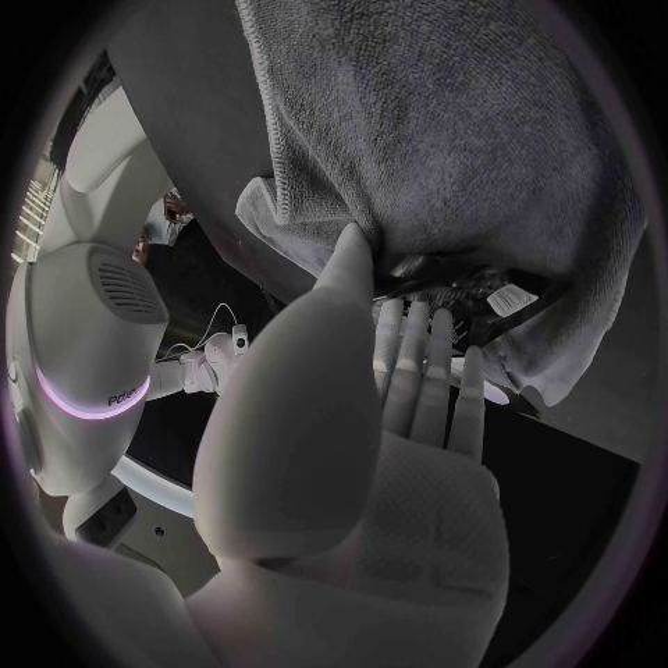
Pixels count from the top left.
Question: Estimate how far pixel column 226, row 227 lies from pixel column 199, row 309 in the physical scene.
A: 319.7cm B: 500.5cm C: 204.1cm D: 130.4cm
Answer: D

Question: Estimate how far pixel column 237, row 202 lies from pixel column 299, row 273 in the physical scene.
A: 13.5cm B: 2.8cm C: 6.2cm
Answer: A

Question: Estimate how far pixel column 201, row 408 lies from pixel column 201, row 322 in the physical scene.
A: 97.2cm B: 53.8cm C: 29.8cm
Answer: B

